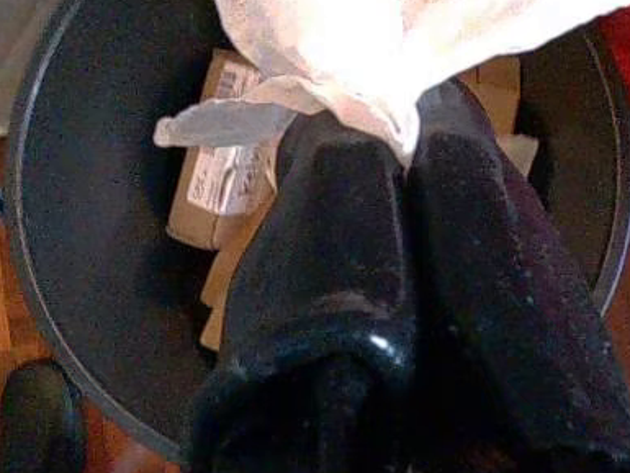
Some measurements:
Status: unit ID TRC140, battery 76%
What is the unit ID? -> TRC140
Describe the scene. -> A dark gripper reaches down over a round black bin, with crumpled white paper or a thin bag at its tips. Brown cardboard boxes, one with a white printed label, lie inside the bin. A reddish-brown floor and a dark rounded object show at the lower left.
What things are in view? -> Black bin, cardboard boxes, white crumpled material, gripper, floor, dark rounded object
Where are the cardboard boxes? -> In the black bin
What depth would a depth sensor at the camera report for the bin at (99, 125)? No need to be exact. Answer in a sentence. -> It's 357 mm away.
